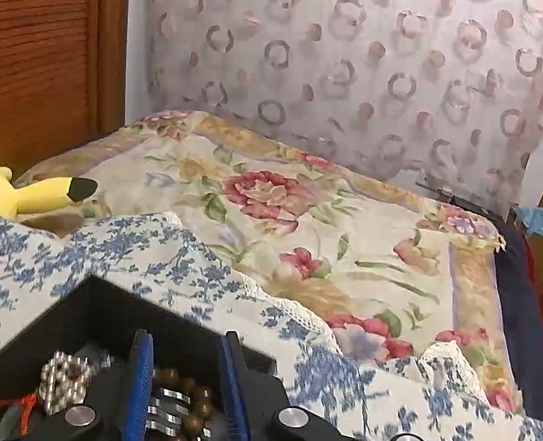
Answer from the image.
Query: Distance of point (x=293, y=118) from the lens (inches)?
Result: roughly 78.5 in
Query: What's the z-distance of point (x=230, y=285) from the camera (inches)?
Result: roughly 26.3 in
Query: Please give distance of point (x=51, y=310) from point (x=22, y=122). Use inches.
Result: roughly 37.4 in
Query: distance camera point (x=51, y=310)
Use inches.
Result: roughly 7.4 in
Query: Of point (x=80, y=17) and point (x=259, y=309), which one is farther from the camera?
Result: point (x=80, y=17)
